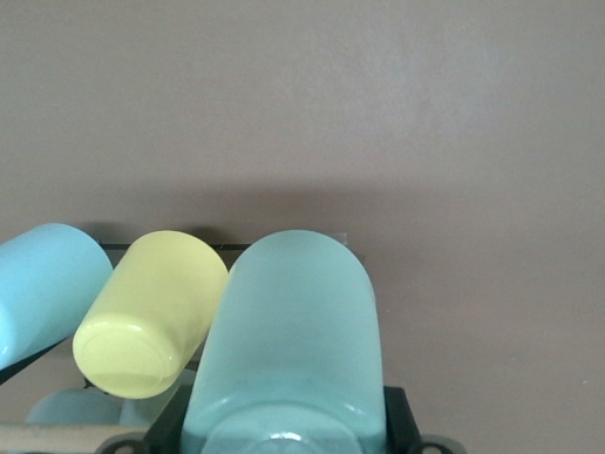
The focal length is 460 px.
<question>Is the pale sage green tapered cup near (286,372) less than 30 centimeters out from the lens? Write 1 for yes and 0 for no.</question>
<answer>1</answer>
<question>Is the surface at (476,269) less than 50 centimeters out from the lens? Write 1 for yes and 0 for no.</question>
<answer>1</answer>
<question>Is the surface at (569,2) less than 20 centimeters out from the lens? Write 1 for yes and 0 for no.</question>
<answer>0</answer>
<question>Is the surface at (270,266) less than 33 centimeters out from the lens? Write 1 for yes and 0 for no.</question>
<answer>1</answer>
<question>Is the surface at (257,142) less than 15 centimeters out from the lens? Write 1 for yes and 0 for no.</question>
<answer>0</answer>
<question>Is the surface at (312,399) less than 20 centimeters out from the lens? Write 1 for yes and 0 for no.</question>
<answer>1</answer>
